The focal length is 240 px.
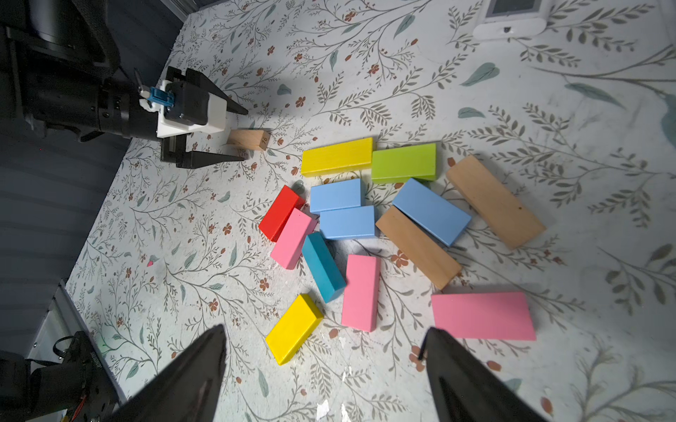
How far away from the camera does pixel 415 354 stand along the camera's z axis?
195mm

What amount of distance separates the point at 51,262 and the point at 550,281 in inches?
34.62

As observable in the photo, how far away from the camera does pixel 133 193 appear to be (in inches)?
20.11

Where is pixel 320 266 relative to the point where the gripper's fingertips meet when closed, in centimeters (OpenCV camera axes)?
(-0.8, 0.2, 13.2)

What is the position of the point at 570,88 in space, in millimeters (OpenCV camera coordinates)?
(199, -91, 193)

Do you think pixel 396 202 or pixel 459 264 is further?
pixel 396 202

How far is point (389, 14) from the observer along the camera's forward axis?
0.997ft

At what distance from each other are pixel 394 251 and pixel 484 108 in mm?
150

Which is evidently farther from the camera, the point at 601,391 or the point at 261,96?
the point at 261,96

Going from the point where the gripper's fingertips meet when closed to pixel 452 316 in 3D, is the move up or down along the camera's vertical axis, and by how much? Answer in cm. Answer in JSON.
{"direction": "down", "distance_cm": 2.7}

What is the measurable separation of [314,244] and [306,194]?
0.076 m

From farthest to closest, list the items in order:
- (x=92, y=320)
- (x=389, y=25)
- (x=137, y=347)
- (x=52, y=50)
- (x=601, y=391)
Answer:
(x=92, y=320)
(x=137, y=347)
(x=389, y=25)
(x=52, y=50)
(x=601, y=391)

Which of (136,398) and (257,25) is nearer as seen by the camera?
(136,398)

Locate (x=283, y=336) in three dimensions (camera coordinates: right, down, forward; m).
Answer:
(-0.044, 0.122, 0.239)

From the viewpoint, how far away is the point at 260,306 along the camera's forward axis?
0.280 meters

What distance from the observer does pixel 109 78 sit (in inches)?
9.34

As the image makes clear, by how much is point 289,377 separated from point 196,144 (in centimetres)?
39.4

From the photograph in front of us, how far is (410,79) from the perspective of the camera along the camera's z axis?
266 millimetres

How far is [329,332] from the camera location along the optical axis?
23.4cm

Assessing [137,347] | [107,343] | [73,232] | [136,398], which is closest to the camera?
[136,398]

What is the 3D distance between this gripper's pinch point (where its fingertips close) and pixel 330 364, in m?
0.158

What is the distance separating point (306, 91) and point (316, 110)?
0.041 m

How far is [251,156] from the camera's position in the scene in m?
0.359

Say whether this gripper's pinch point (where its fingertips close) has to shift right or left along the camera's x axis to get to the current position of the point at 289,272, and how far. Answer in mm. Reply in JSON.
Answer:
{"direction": "left", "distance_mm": 45}

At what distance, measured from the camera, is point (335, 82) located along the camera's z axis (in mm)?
318

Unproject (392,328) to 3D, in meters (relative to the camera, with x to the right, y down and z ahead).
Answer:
(0.057, 0.100, 0.208)

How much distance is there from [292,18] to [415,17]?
0.729ft
